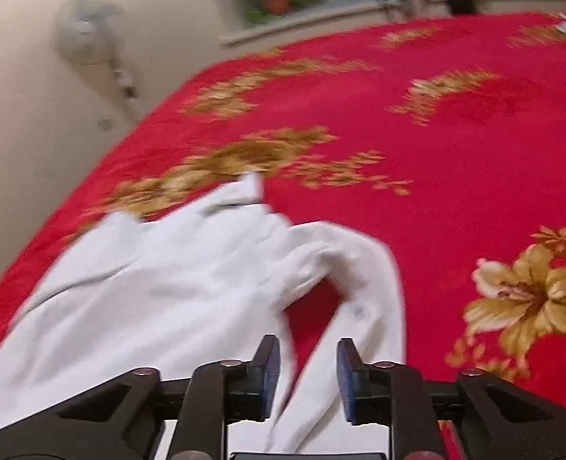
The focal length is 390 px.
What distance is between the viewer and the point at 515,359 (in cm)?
26.6

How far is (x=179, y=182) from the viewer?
0.723m

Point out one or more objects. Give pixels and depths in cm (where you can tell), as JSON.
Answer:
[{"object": "crumpled white shirt", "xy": [186, 280]}, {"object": "red bedspread", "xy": [498, 153], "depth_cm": 50.2}]

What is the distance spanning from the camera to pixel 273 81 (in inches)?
43.83

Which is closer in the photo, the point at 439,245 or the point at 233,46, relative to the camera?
the point at 439,245

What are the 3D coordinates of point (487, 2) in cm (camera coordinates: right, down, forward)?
(102.0, -119.0, 158.9)

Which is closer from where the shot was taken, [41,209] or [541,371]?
[541,371]

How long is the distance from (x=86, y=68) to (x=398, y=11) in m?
1.739

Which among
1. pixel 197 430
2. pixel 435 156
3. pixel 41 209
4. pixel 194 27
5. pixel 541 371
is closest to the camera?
pixel 197 430

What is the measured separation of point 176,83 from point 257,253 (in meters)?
2.079

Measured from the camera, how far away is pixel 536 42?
902mm

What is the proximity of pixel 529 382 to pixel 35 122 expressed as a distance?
6.939ft

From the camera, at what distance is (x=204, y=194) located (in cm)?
65.4

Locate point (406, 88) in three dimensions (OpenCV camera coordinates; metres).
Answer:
(0.262, -0.310, 0.792)

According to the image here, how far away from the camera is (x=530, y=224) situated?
0.376m

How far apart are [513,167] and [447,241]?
7.23 inches

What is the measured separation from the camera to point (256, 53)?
5.094 ft

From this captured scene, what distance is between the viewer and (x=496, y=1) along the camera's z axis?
1569 millimetres
